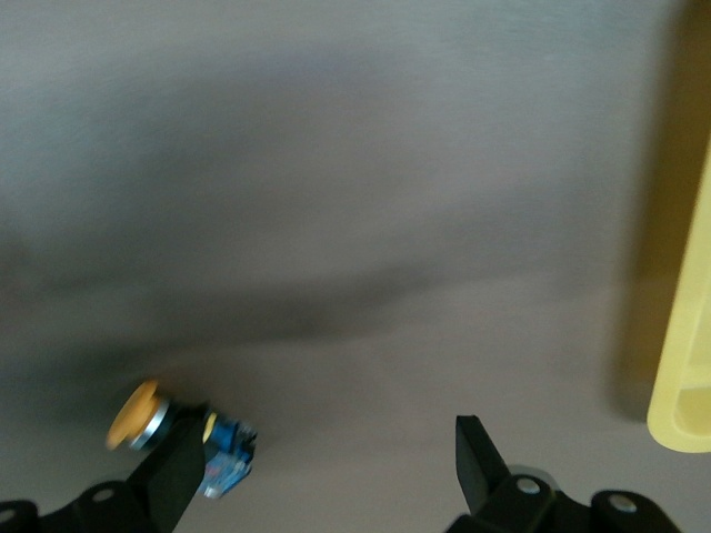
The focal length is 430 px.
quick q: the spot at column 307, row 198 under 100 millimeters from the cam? No.
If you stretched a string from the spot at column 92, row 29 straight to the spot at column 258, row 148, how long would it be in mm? 80 millimeters.
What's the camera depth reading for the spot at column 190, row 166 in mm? 202 millimeters.
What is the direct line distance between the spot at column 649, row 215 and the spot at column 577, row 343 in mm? 81 millimeters.
